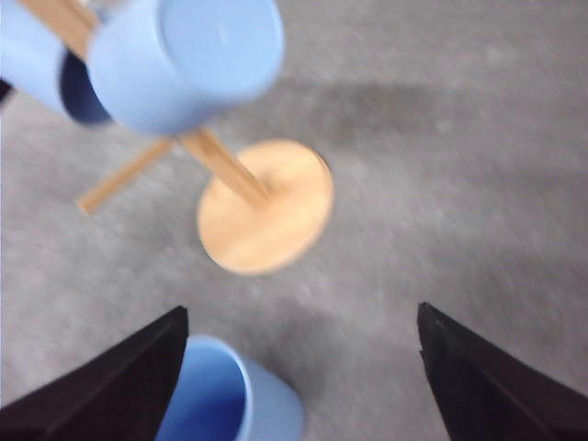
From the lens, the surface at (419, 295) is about 32.5 cm away.
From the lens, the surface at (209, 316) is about 39.4 cm away.
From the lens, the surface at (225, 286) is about 40.3 cm away.
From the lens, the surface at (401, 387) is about 30.1 cm away.
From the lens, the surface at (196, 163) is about 50.3 cm away.
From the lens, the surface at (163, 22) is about 16.9 cm away.
